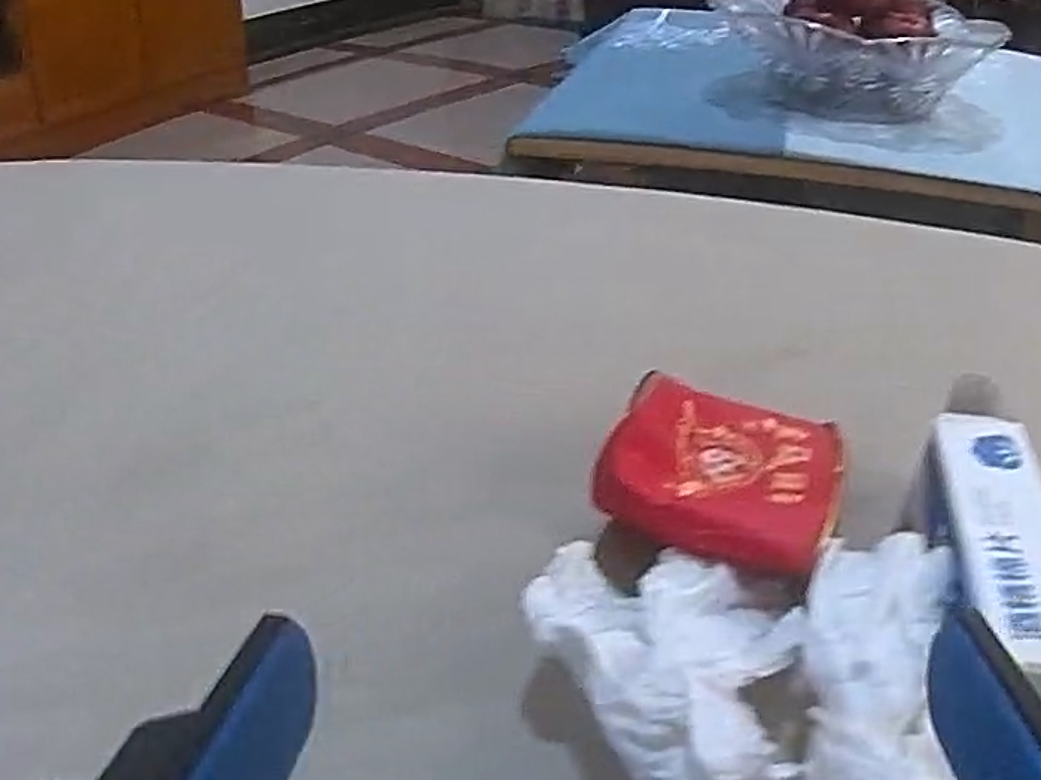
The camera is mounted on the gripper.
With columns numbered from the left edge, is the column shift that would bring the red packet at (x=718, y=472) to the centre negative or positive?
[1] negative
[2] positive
1
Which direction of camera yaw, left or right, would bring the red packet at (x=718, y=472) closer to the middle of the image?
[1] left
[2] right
2
